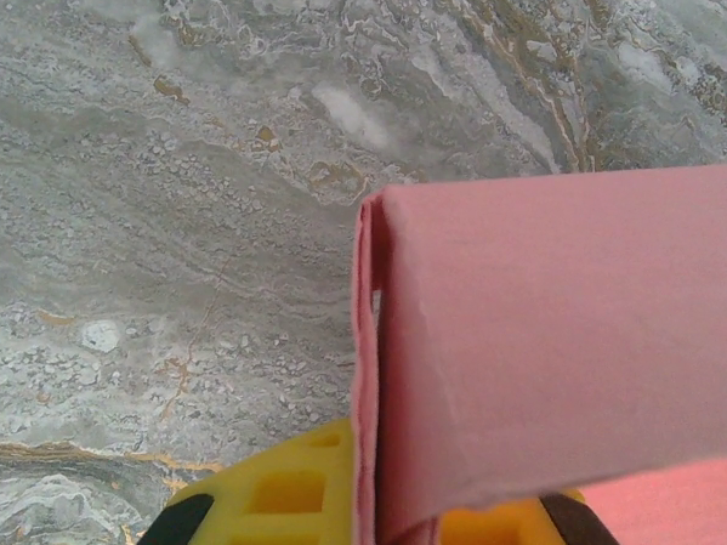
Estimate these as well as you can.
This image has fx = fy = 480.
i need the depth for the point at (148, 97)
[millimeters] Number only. 154
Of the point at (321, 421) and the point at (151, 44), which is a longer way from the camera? point at (321, 421)
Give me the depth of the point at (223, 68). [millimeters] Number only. 162
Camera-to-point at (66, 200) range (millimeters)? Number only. 146
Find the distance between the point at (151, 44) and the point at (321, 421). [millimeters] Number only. 142
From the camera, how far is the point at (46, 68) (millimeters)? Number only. 143
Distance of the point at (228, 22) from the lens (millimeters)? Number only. 162
